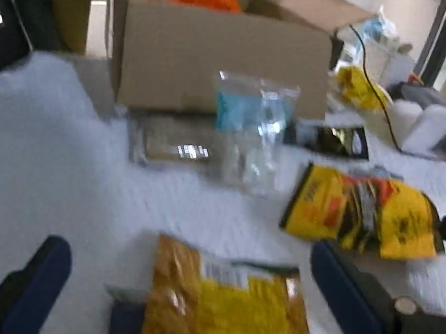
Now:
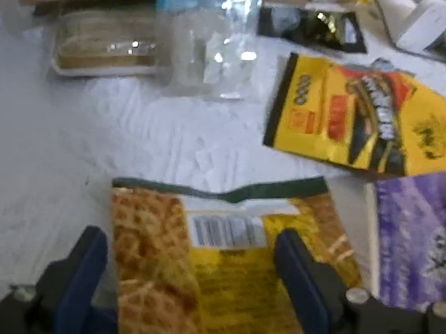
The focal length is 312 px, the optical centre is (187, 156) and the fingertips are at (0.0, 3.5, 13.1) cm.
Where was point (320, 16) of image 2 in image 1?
[334, 132]
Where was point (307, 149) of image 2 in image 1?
[308, 232]
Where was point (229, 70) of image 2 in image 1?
[259, 176]
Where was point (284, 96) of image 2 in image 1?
[298, 194]
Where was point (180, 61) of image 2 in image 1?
[227, 165]
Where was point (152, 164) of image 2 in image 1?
[203, 231]
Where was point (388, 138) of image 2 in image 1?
[369, 229]
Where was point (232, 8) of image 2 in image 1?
[265, 133]
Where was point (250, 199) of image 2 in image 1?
[244, 265]
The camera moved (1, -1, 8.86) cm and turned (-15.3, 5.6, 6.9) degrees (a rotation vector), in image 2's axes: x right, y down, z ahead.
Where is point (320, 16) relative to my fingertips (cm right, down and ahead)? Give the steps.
Same point in image 1: (334, 132)
Lens distortion: too large to triangulate
Depth ≈ 25.0 cm
Right of the camera ≈ 12.4 cm
Down from the camera ≈ -13.0 cm
From the fingertips = (right, down, depth) - fingertips = (12.4, -13.0, 25.0) - (0.0, 3.5, 13.1) = (12.4, -16.5, 11.9) cm
Between the fingers? no
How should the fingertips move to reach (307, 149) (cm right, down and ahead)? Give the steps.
Same point in image 1: (308, 232)
Lens distortion: too large to triangulate
Depth ≈ 17.8 cm
Right of the camera ≈ 7.2 cm
Down from the camera ≈ -0.4 cm
From the fingertips = (right, down, depth) - fingertips = (7.2, -0.4, 17.8) - (0.0, 3.5, 13.1) = (7.2, -3.9, 4.7) cm
Between the fingers? no
